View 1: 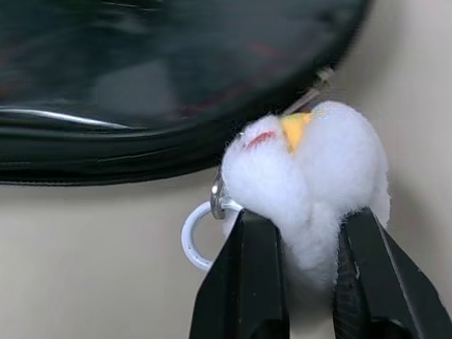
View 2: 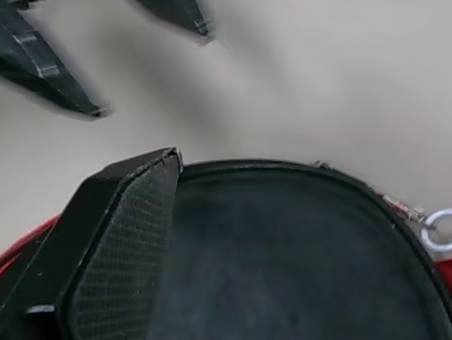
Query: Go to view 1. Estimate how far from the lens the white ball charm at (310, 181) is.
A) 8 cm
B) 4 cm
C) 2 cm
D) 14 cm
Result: A
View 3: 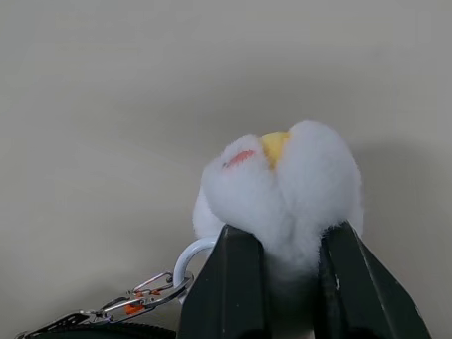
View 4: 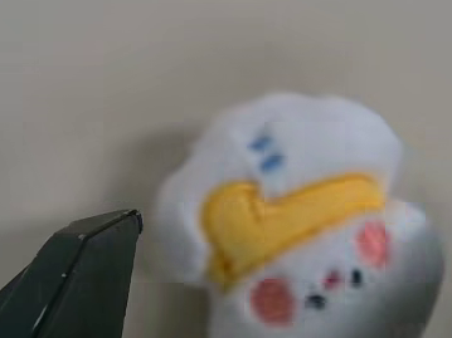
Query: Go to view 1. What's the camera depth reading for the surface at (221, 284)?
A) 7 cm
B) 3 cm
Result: A
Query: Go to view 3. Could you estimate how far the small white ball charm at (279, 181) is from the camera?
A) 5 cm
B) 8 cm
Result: B
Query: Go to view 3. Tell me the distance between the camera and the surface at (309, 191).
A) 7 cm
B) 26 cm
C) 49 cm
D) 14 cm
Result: A
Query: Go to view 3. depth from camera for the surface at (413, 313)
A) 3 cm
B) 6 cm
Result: B
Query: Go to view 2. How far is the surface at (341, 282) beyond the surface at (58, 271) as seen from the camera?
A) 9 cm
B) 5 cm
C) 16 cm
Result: C
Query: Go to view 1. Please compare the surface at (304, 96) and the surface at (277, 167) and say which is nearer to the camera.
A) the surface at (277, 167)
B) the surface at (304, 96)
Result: A
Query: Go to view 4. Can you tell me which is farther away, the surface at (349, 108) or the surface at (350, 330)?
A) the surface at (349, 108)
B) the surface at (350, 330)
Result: A
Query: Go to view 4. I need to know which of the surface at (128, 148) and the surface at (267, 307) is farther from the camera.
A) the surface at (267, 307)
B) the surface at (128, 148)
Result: B
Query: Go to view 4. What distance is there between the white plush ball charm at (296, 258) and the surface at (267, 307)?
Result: 1 cm
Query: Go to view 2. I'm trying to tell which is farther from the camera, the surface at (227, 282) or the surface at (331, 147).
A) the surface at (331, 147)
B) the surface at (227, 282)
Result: A
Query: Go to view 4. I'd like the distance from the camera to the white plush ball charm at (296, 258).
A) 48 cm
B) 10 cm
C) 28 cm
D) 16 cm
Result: B
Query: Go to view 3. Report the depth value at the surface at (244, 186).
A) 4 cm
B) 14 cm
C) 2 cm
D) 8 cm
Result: D
